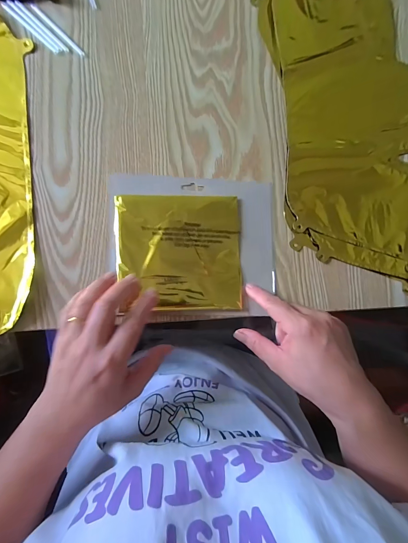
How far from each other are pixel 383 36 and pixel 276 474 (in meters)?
0.549

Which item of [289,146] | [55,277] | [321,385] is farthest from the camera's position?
[289,146]

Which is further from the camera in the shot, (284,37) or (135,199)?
(284,37)

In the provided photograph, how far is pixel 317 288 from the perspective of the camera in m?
0.347

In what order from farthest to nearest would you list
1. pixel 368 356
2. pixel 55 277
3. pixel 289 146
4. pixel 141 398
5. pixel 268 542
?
pixel 368 356
pixel 289 146
pixel 141 398
pixel 55 277
pixel 268 542

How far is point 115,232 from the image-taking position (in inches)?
12.43

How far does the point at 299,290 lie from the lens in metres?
0.344

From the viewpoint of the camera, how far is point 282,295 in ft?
1.111

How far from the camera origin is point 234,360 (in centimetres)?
44.1

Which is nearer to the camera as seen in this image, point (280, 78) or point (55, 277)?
point (55, 277)

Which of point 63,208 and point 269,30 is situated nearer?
point 63,208

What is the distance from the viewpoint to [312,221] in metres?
0.357

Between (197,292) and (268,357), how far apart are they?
10.2cm

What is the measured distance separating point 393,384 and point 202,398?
0.746 metres

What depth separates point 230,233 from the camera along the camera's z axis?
1.099 feet

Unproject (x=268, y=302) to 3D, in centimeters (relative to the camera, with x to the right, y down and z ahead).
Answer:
(6.7, 3.4, 29.4)

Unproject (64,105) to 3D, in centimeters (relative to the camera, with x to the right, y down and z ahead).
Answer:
(-16.8, -19.6, 33.5)

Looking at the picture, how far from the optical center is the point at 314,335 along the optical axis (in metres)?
0.261

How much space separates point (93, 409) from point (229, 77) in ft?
1.363

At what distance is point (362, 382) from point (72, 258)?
31.8cm

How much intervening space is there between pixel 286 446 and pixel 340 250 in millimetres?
238

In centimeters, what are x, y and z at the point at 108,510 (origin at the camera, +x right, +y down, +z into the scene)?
(-6.4, 16.1, 17.1)

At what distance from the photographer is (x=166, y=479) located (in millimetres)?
186
